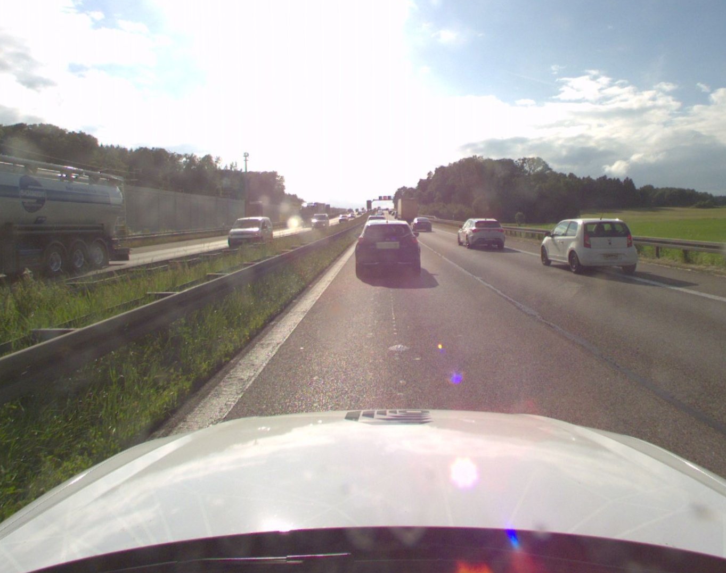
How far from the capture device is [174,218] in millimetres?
63227

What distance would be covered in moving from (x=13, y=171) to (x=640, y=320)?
1685cm

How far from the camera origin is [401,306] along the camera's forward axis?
357 inches

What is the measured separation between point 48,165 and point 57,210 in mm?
1529

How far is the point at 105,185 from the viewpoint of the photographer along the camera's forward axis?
20603 millimetres

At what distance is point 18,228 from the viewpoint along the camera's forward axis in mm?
16015

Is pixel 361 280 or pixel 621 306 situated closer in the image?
pixel 621 306

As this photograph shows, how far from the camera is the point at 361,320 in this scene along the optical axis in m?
7.92

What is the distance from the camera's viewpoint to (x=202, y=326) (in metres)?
6.08

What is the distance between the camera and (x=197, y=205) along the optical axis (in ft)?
231

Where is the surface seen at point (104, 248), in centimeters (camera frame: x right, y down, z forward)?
(-996, -149, 2036)

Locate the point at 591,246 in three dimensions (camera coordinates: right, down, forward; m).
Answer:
(5.88, -1.01, 13.03)

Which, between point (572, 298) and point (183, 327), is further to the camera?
point (572, 298)

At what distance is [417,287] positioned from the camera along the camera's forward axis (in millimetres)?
11318

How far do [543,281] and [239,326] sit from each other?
7733mm

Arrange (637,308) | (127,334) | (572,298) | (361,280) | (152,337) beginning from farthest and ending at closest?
(361,280)
(572,298)
(637,308)
(152,337)
(127,334)

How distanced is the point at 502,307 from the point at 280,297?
3871 millimetres

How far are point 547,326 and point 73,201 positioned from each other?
1706cm

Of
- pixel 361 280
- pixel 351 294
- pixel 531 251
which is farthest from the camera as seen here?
pixel 531 251

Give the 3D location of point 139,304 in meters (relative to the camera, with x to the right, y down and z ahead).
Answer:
(-2.50, 0.18, 5.98)

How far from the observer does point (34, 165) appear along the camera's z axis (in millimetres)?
16689

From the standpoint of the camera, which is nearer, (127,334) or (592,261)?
(127,334)

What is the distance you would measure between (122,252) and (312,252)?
1047cm
